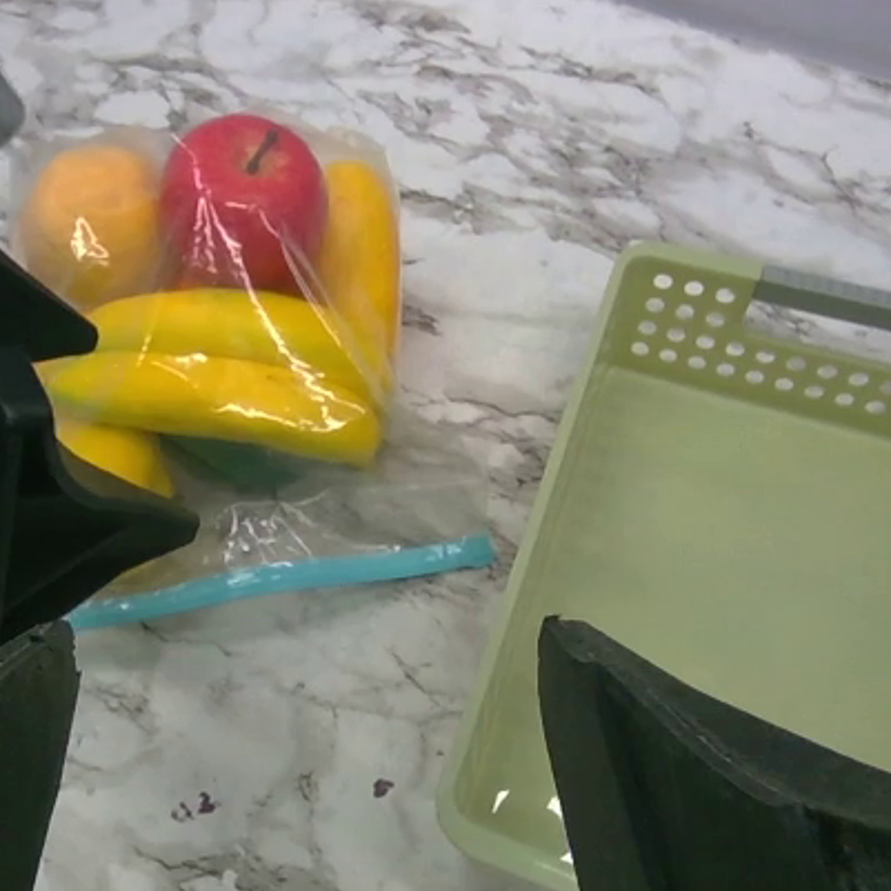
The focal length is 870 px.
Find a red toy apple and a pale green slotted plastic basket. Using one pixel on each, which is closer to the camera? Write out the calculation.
Red toy apple: at (241, 189), depth ~ 37.0 cm
Pale green slotted plastic basket: at (809, 525), depth ~ 42.8 cm
Depths: 37.0 < 42.8
Closer: red toy apple
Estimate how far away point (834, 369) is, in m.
0.424
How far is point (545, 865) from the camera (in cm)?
28.9
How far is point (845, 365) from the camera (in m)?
0.418
